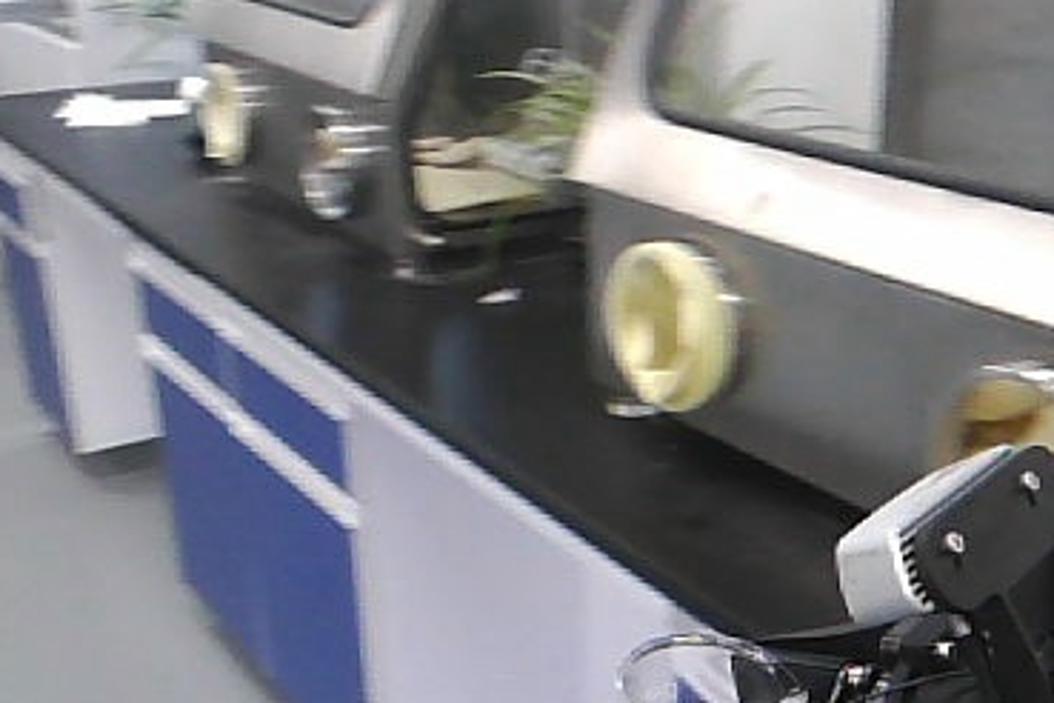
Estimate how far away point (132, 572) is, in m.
2.80
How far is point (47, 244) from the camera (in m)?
2.90
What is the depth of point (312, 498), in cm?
181.7
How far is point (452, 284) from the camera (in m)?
1.86
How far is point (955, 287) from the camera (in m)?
1.00
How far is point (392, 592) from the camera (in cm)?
184.6
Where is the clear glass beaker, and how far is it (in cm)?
(755, 687), 48.3 cm
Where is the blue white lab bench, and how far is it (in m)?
(435, 492), 1.818 m
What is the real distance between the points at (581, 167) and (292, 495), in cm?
73.6
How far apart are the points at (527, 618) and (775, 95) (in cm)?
80.4
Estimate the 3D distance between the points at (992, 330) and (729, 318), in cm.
29.9
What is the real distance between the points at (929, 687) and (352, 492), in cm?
142.2
